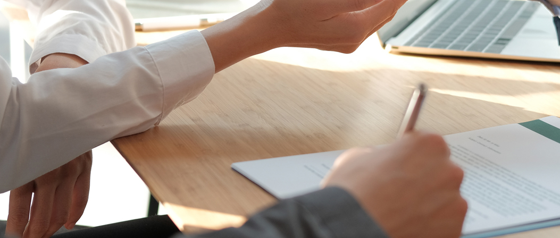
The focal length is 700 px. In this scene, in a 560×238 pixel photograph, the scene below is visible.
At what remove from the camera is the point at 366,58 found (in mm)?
998

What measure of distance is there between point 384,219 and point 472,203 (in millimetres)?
124

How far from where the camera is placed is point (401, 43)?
40.3 inches

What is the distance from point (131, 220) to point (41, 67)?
10.7 inches

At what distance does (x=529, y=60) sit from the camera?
96 centimetres

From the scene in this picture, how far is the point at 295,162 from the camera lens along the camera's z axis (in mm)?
655

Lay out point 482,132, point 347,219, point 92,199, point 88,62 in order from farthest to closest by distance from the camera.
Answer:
1. point 92,199
2. point 88,62
3. point 482,132
4. point 347,219

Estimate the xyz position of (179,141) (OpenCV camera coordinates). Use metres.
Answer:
(-0.10, 0.02, 0.75)

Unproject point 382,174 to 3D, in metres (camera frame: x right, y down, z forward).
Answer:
(0.07, 0.04, 0.49)

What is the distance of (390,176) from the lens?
19.2 inches

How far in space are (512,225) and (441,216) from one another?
3.0 inches

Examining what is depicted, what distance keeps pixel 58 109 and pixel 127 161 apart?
89 millimetres

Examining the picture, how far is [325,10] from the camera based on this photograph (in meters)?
0.78

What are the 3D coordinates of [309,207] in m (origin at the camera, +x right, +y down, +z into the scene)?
(0.02, 0.06, 0.46)

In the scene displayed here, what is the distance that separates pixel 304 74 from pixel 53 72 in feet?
1.07

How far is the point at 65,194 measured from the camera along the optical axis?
0.87 meters

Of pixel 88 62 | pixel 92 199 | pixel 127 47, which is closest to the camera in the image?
pixel 88 62

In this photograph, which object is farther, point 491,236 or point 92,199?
point 92,199

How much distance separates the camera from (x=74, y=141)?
0.74 m

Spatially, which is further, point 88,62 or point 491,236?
point 88,62

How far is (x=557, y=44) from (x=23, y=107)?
0.73 m

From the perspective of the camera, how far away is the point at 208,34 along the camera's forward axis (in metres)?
0.80

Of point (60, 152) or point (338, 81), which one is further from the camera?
point (338, 81)
